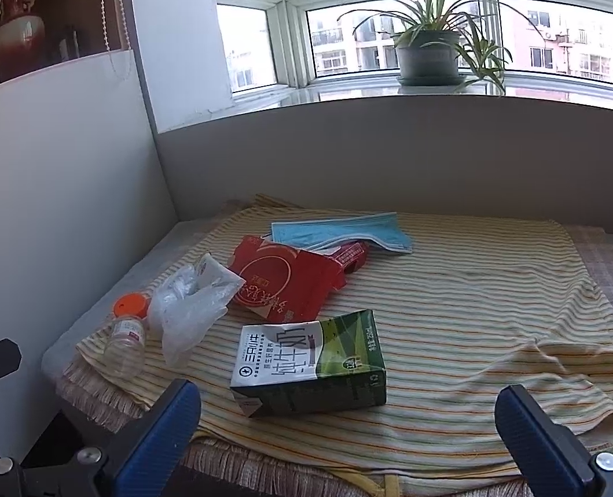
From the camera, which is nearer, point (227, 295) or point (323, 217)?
point (227, 295)

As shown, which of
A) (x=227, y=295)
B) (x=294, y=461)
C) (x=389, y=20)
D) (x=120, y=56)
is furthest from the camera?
(x=389, y=20)

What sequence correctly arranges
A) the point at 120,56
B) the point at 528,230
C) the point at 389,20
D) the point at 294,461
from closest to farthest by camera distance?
the point at 294,461 < the point at 528,230 < the point at 120,56 < the point at 389,20

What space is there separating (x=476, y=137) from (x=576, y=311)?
0.945 ft

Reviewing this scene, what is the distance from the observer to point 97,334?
1.288 feet

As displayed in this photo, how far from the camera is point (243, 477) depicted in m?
0.21

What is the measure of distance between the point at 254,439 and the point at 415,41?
702 millimetres

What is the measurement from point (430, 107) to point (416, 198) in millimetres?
144

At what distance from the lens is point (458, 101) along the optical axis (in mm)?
439

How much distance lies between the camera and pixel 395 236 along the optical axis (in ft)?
1.44

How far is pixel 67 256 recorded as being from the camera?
512 millimetres

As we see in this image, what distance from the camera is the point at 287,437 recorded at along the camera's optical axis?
0.23 m

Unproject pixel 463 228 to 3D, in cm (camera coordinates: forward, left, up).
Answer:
(45.1, -21.2, 3.0)

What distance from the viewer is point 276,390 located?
0.23m

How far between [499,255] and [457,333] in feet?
0.50

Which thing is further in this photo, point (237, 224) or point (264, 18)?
point (264, 18)

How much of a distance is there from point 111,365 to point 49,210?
31.9cm

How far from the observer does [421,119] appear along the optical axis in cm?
47.3

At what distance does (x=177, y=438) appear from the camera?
92mm

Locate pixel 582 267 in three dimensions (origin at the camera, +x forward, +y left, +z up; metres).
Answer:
(0.324, -0.319, -0.016)

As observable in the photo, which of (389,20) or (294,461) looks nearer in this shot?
(294,461)

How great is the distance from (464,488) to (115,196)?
68.3cm

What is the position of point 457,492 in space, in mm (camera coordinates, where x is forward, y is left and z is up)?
(169, -91, -152)
